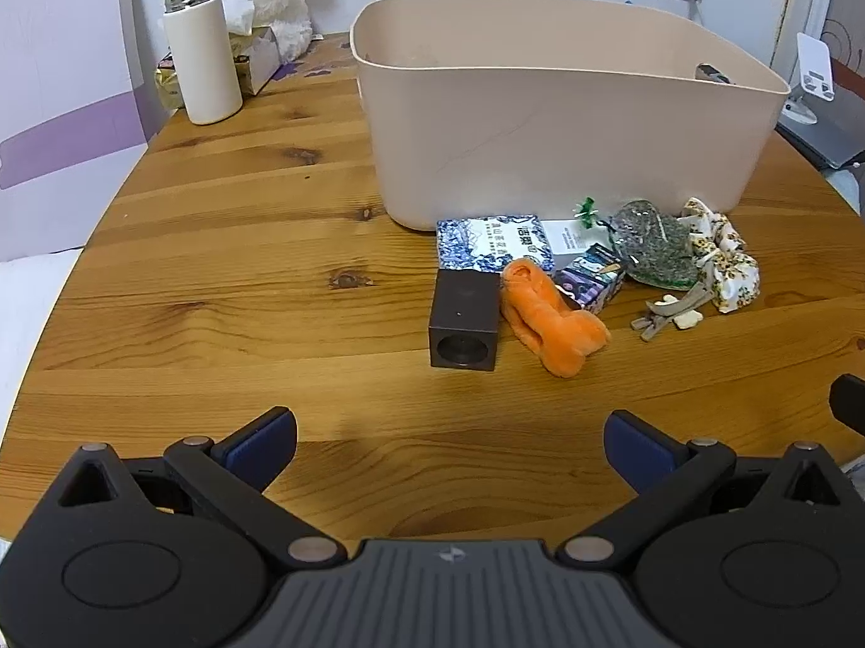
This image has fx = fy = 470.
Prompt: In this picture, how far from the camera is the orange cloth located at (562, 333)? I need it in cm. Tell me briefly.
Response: Along the camera's viewing axis, the orange cloth located at (562, 333) is 22.0 cm out.

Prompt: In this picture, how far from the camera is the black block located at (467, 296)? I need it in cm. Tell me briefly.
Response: Along the camera's viewing axis, the black block located at (467, 296) is 22.6 cm out.

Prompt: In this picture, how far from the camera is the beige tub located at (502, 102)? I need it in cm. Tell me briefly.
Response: Along the camera's viewing axis, the beige tub located at (502, 102) is 22.2 cm out.

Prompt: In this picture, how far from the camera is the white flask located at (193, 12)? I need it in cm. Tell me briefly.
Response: Along the camera's viewing axis, the white flask located at (193, 12) is 34.0 cm out.

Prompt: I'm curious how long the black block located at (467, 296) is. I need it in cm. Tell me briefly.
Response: The actual length of the black block located at (467, 296) is close to 4.9 cm.

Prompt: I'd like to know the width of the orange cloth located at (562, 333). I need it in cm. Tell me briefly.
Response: The orange cloth located at (562, 333) measures 3.1 cm across.

